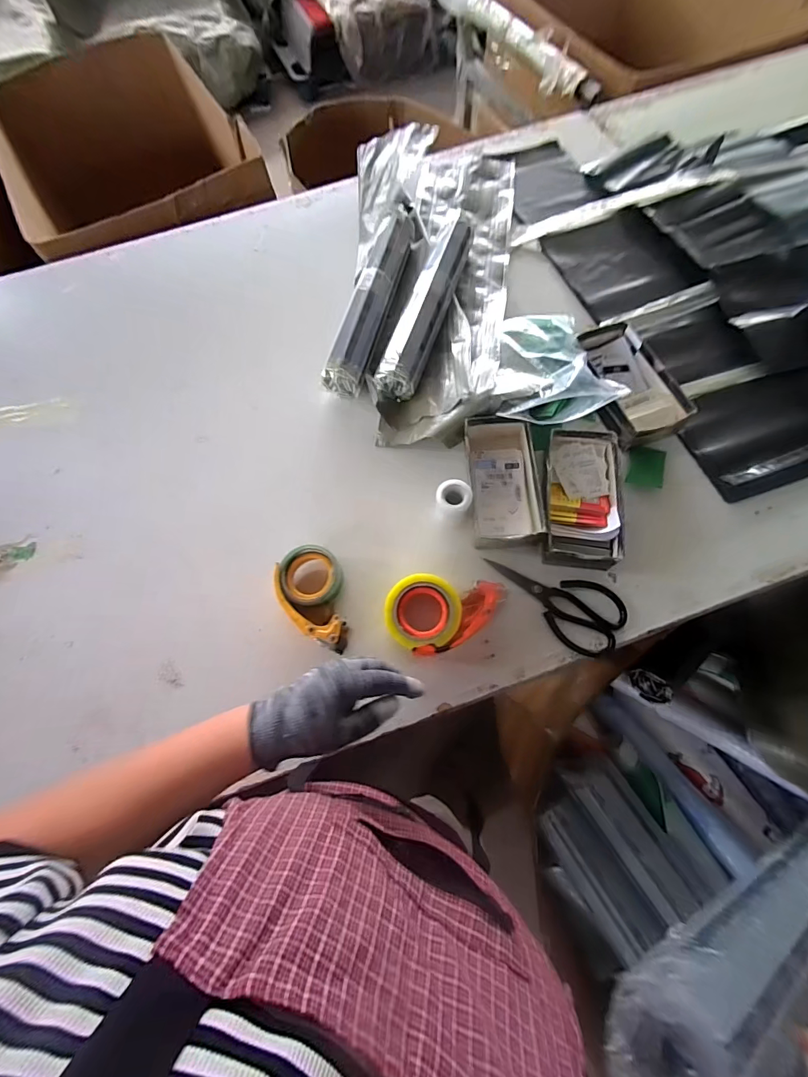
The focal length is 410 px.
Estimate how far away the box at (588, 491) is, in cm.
64.8
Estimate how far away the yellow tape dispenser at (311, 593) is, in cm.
61.9
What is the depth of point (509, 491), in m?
0.644
